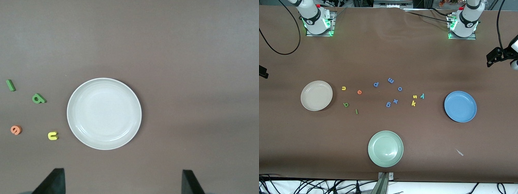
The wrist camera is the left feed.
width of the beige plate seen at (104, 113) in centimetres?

20.0cm.

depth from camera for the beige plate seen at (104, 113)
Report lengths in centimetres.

55.0cm.

